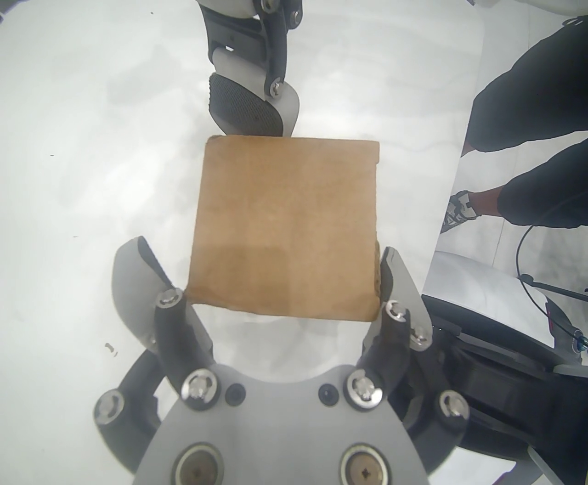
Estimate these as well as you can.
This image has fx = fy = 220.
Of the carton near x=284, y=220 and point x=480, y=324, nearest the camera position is the carton near x=284, y=220.
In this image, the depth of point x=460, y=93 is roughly 0.217 m.
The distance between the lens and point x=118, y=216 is 0.171 m.
